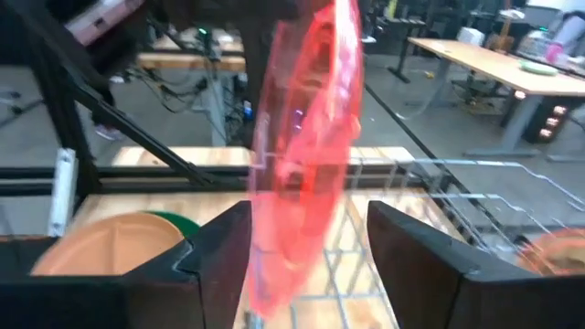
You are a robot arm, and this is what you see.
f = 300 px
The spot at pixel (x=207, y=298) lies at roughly 0.06 m from the camera.
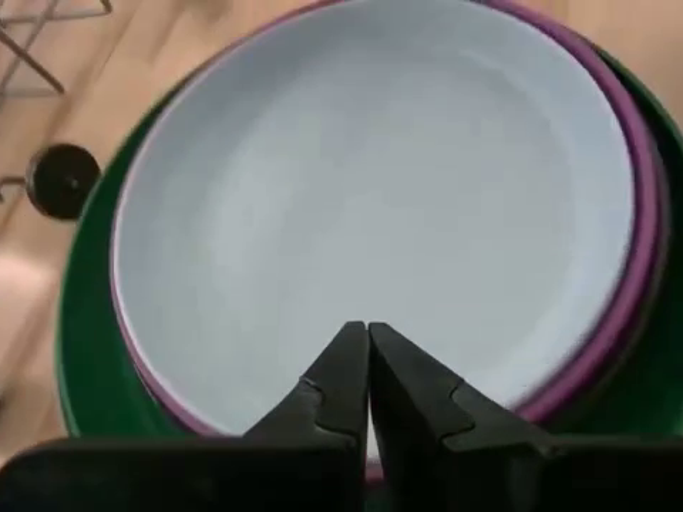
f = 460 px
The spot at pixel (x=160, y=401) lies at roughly 0.16 m from the camera.
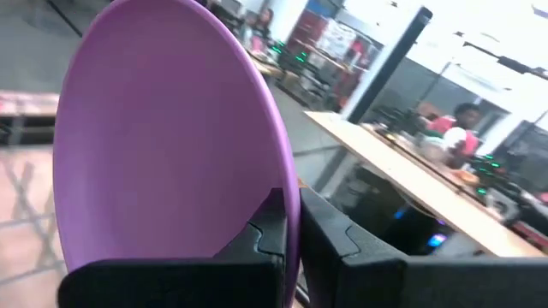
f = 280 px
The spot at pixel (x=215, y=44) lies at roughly 0.12 m from the camera.
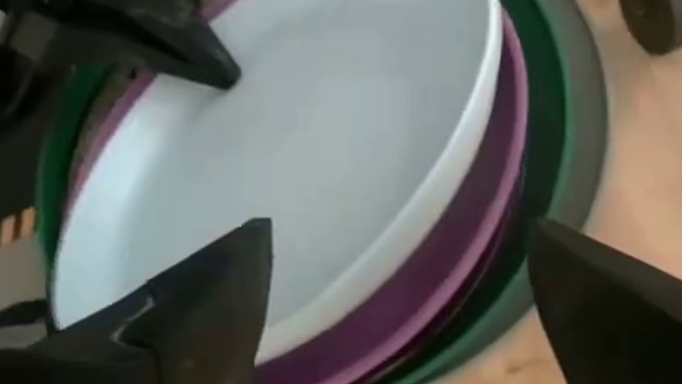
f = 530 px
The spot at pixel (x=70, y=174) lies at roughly 0.27 m from the camera.
